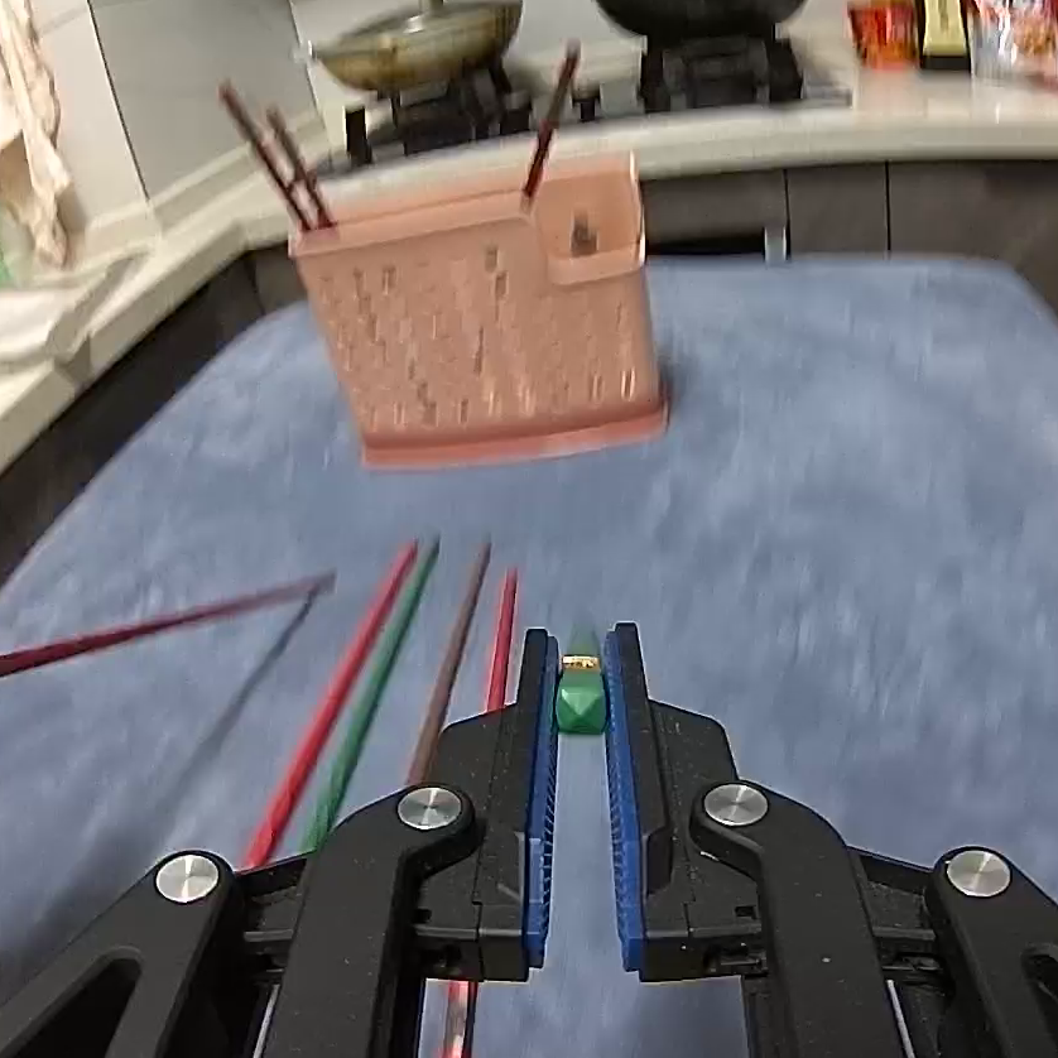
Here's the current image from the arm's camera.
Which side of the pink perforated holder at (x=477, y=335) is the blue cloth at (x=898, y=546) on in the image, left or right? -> right
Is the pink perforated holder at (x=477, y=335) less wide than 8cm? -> nope
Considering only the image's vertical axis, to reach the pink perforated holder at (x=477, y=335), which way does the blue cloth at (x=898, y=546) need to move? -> up
